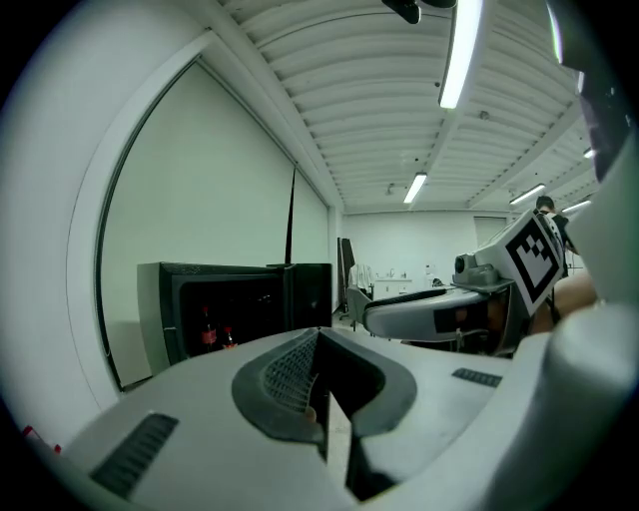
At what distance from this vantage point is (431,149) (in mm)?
1823

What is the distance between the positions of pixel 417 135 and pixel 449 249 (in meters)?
3.348

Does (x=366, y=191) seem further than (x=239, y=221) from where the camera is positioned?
Yes

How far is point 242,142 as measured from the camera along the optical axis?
110.1 cm

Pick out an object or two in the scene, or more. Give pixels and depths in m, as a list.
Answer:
- fridge (230, 305): 0.482 m

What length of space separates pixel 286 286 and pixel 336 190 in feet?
11.421

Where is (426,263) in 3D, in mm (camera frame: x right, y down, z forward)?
(3026, 251, 3657)

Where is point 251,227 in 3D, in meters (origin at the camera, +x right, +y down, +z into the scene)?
(-0.621, -0.261, 1.326)

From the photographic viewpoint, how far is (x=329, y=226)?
369.6cm

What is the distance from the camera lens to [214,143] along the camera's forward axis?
844 millimetres

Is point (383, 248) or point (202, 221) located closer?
point (202, 221)

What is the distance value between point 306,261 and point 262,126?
6.373ft

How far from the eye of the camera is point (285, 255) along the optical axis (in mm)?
1909

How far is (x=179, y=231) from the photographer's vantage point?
2.303 ft

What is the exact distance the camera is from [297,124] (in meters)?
1.526

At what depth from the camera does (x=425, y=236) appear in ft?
12.285

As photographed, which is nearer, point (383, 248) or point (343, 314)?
point (343, 314)

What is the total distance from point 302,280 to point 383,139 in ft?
8.196
